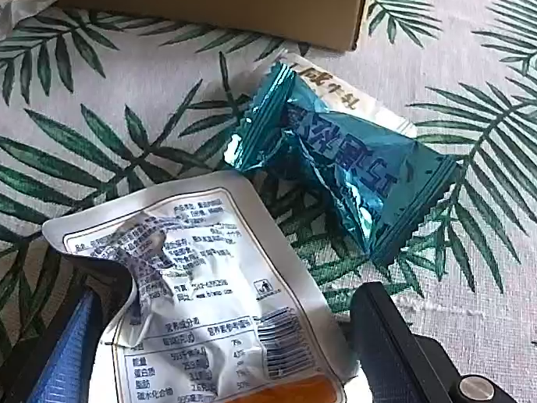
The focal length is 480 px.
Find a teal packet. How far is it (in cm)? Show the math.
Position in the image: (378, 177)
Opposite edges: (249, 104), (423, 215)
Span in pixels = √((423 − 249)² + (215 − 104)²) = 206 px
True span ≈ 6.1 cm
Depth = focal length × true span ÷ span in pixels = 480 × 6.1 ÷ 206 = 14.2 cm
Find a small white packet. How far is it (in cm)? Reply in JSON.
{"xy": [226, 364], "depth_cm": 10.3}
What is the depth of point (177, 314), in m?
0.11
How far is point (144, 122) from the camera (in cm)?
17.4
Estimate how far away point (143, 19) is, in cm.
22.6
